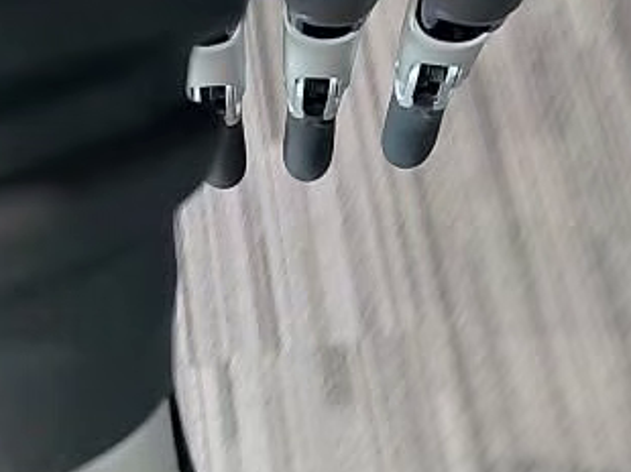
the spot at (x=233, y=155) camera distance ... 6.3 inches.
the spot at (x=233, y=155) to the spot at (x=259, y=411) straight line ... 21.9 inches.
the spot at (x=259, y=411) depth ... 26.5 inches.
